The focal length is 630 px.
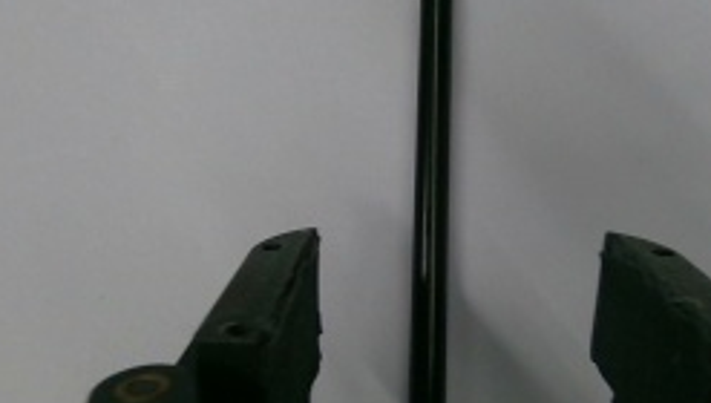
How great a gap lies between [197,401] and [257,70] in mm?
98

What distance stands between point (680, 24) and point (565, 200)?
0.158 ft

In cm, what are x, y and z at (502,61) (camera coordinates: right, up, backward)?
(3.3, 3.1, -13.9)

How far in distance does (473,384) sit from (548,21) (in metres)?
0.082

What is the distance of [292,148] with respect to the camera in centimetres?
14.1

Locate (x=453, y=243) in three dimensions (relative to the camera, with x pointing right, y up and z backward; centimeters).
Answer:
(2.1, -0.9, -13.2)

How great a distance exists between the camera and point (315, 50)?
14.6 centimetres

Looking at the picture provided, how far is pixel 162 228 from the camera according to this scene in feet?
0.462

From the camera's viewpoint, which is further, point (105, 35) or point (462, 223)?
point (105, 35)

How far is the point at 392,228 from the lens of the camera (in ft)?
0.440

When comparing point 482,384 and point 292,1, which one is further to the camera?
point 292,1

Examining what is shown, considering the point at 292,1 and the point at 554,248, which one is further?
the point at 292,1

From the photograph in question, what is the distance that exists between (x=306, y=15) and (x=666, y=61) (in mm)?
82

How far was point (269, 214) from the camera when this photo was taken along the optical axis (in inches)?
5.45

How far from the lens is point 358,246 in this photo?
134 millimetres

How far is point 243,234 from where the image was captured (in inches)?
5.44

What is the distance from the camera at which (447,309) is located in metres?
0.129

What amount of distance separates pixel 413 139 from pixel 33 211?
0.286ft

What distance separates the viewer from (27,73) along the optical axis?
0.154 m

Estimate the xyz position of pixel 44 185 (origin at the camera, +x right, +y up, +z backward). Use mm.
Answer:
(-70, 3, -147)
